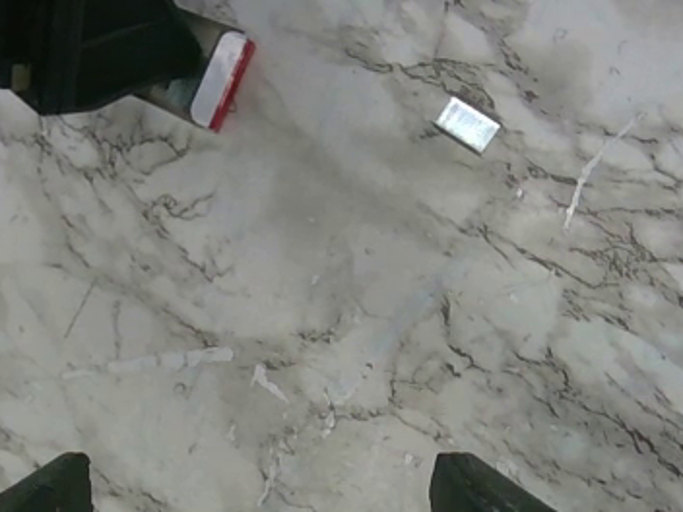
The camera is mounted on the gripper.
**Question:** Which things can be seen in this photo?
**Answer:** Marbled surface, small silver block, dark object, red-and-white-ended item, dark gripper tips

**Question:** What lateral offset separates the spot at column 226, row 82 from the gripper's fingertips? Reply in plain English.
**Answer:** 1.8 cm left to line up with the spot at column 226, row 82.

**Question:** Looking down the gripper's axis, how far ahead of the tips is the spot at column 226, row 82? Answer in a sentence.
**Answer:** I'd say 20.0 cm.

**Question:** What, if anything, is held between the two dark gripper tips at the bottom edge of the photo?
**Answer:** Nothing

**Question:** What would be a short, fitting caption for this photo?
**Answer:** Small silver block on a marbled surface

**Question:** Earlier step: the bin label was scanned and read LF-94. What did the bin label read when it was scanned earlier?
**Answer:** The bin label read LF-94.

